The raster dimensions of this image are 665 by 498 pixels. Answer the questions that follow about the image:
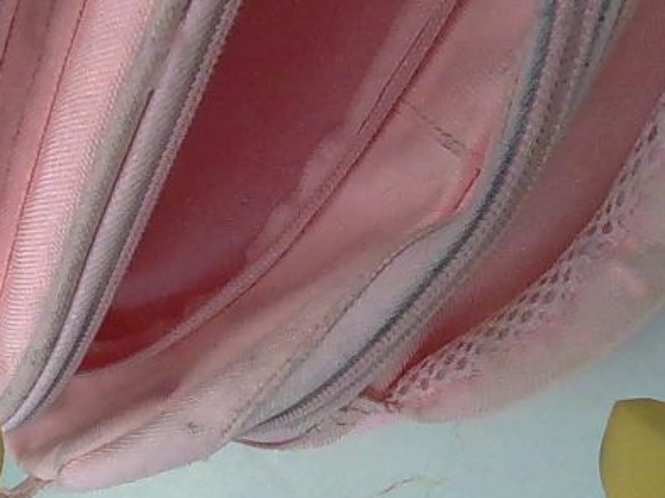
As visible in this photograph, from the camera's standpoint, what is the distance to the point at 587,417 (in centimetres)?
17.0

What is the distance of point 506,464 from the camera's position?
0.184 metres

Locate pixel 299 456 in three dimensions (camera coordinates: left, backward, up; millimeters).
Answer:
(11, -225, -68)

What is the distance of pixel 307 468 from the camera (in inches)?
8.78

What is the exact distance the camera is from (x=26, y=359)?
0.136 metres

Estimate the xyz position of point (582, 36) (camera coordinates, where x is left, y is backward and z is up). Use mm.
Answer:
(-37, -97, 31)

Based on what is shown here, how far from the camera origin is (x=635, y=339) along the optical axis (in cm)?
16.2

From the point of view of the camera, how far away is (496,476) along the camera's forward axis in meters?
0.186

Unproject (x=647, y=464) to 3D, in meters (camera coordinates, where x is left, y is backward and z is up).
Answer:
(-0.040, -0.089, -0.027)

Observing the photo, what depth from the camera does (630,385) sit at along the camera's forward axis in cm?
16.4

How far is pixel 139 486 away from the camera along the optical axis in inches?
10.88

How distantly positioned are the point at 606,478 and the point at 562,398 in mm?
76

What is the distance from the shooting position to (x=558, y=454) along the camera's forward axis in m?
0.175
